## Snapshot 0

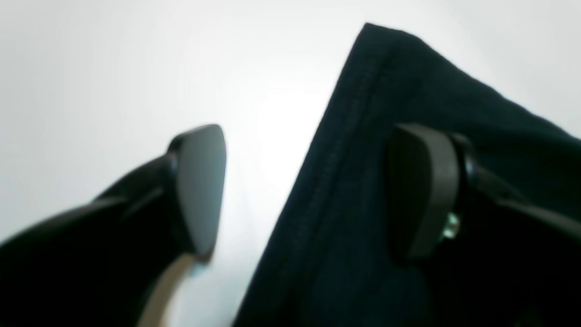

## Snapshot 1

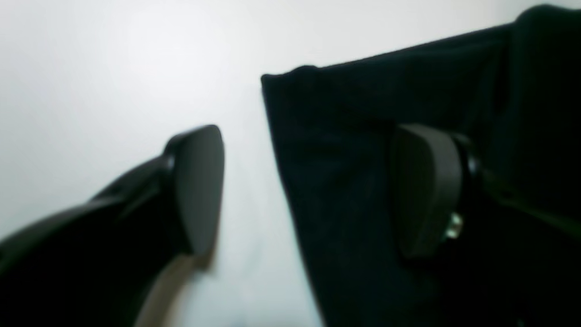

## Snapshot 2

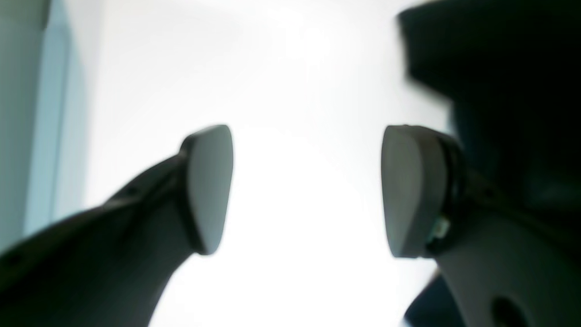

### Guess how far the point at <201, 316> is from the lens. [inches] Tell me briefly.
The point at <201, 316> is at a depth of 11 inches.

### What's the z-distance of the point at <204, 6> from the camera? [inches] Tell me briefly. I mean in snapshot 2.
The point at <204, 6> is at a depth of 12 inches.

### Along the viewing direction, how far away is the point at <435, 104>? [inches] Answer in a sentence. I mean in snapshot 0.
From the lens, the point at <435, 104> is about 5 inches away.

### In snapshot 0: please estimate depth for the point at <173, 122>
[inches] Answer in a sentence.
The estimated depth of the point at <173, 122> from the camera is 5 inches.

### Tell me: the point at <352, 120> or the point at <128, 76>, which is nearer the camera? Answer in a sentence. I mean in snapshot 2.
Of the point at <128, 76> and the point at <352, 120>, the one nearer the lens is the point at <352, 120>.

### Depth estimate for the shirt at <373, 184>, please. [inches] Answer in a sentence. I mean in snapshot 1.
Relative to the camera, the shirt at <373, 184> sits at a depth of 5 inches.

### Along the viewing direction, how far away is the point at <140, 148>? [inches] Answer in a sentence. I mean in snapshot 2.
Along the camera's viewing axis, the point at <140, 148> is 14 inches out.

